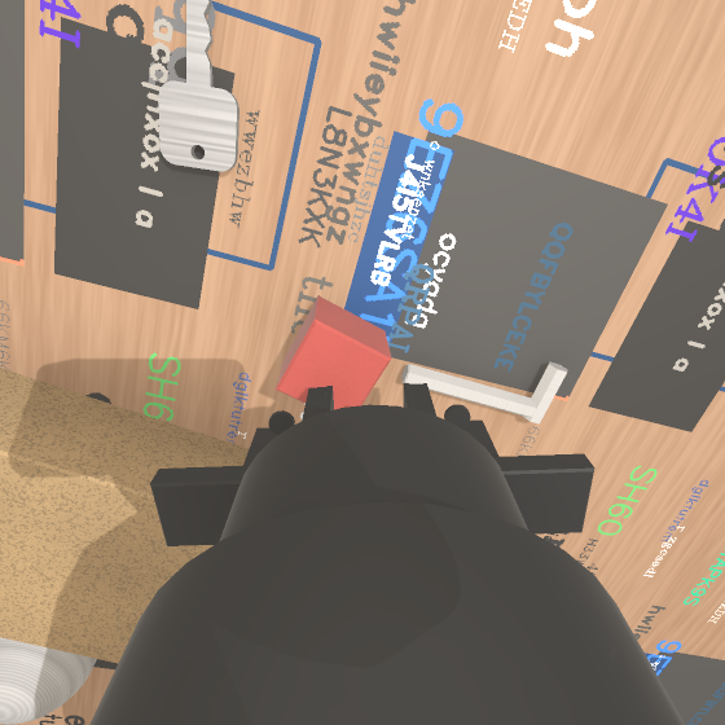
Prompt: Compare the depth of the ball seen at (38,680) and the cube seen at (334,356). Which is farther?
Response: ball

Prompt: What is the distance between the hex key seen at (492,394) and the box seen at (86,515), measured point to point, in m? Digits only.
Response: 0.140

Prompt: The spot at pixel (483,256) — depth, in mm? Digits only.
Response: 157

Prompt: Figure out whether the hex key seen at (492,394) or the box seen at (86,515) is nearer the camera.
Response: box

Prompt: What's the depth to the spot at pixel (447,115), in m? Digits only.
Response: 0.140

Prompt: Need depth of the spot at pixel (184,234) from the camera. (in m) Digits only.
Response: 0.151

